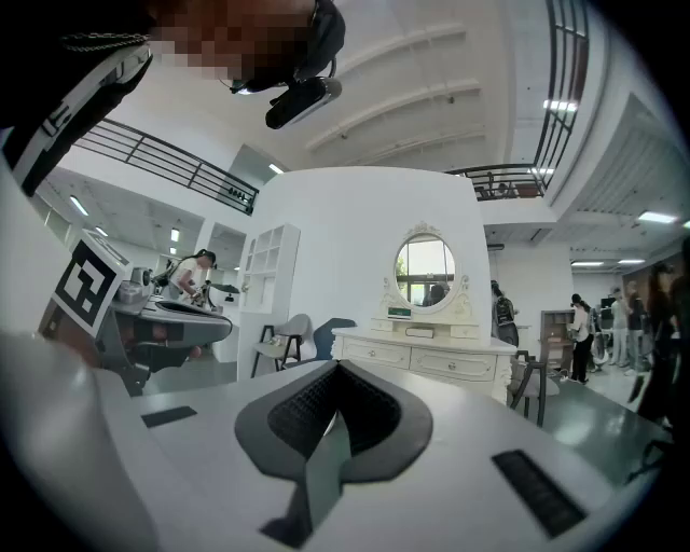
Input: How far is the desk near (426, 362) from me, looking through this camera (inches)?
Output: roughly 26.6 in
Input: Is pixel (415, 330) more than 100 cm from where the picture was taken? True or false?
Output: false
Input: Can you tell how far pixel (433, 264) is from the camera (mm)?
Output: roughly 1079 mm
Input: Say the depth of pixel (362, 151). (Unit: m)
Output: roughly 3.786 m
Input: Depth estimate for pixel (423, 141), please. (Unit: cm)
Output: roughly 318.6 cm
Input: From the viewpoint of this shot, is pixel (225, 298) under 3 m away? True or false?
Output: true
